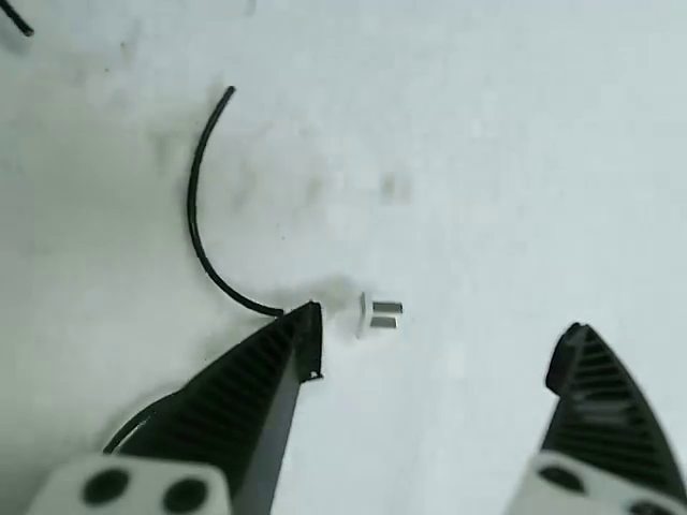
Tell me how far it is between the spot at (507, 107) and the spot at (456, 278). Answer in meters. 0.089 m
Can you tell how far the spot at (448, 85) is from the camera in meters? About 0.238 m.
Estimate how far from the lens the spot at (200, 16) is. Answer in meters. Depth: 0.224 m.
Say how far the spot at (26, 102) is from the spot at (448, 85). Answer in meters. roughly 0.193 m
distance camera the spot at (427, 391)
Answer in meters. Looks like 0.235 m.
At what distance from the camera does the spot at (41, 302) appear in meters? Around 0.212 m.
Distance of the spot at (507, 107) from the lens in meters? 0.242 m from the camera.
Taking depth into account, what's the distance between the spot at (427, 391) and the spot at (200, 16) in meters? approx 0.206 m
